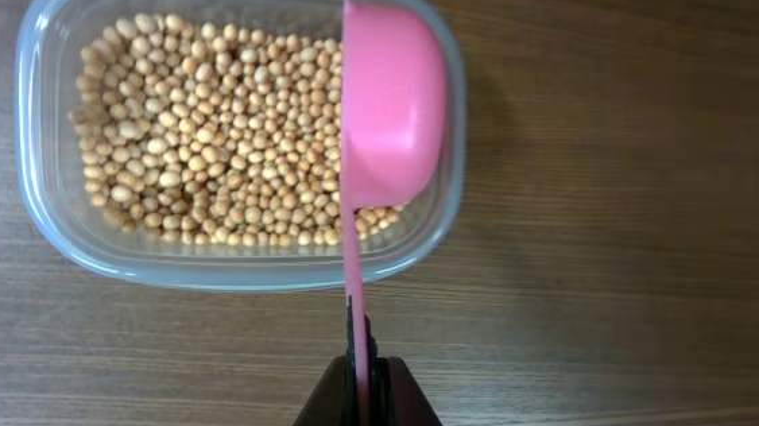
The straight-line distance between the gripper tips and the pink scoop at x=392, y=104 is 7.0 centimetres.
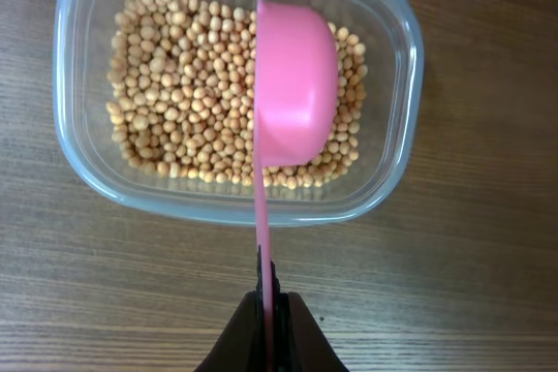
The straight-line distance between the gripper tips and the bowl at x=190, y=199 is 7.5 centimetres.
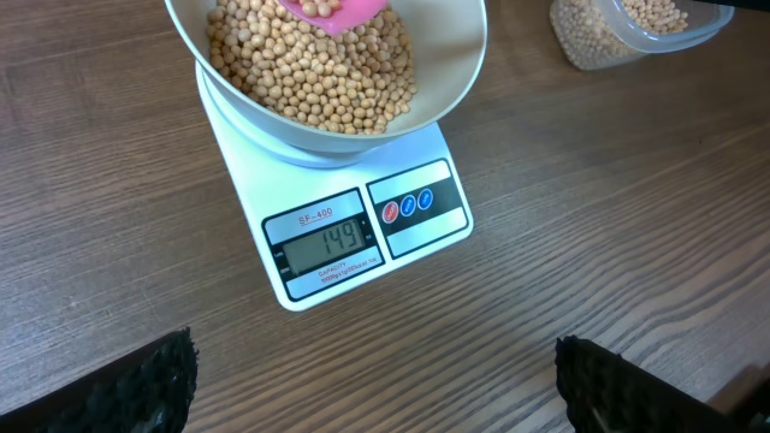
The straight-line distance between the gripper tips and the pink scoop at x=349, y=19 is 15.7 centimetres.
